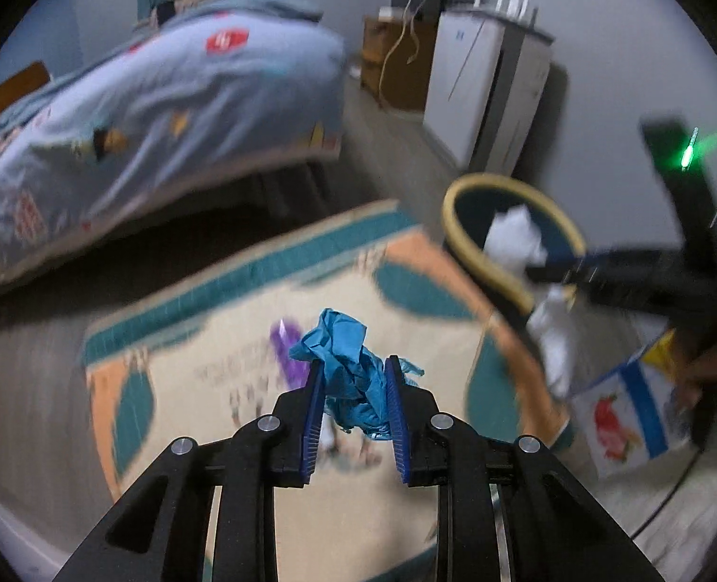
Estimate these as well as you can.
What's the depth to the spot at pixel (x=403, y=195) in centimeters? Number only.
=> 83.7
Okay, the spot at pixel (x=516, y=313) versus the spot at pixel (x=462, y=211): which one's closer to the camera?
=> spot at pixel (x=516, y=313)
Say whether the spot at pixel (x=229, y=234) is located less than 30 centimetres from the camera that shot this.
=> No
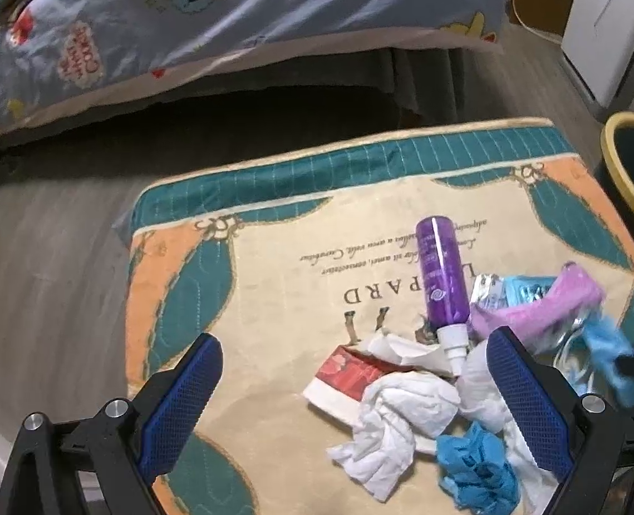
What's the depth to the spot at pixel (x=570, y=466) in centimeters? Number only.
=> 4.9
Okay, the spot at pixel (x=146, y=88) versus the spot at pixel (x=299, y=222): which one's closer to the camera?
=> spot at pixel (x=299, y=222)
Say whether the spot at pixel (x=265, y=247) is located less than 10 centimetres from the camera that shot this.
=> No
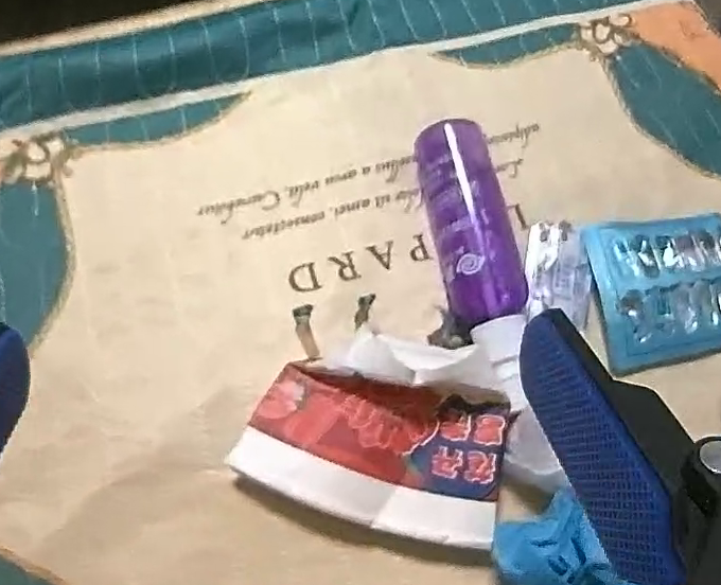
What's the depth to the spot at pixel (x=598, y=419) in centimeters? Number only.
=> 9.4
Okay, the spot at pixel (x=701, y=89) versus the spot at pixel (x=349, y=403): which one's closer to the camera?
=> spot at pixel (x=349, y=403)
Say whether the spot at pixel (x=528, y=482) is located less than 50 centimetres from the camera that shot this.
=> Yes
